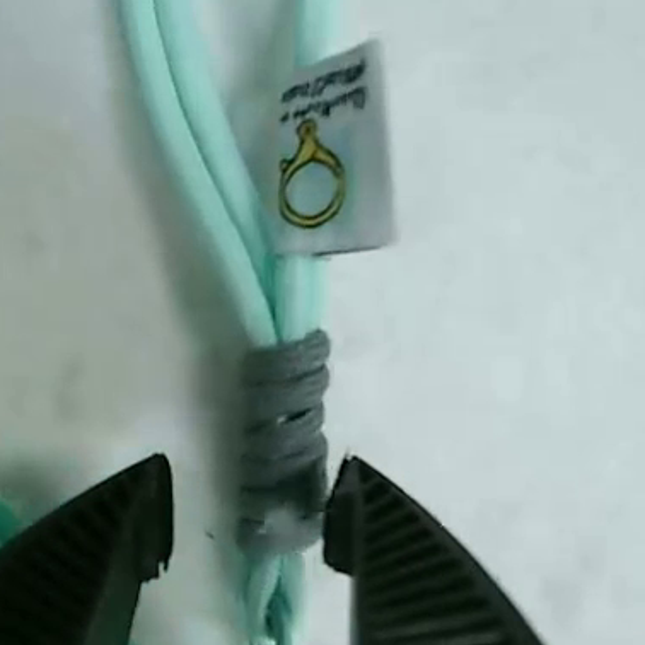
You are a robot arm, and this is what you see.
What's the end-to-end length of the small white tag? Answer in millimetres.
34mm
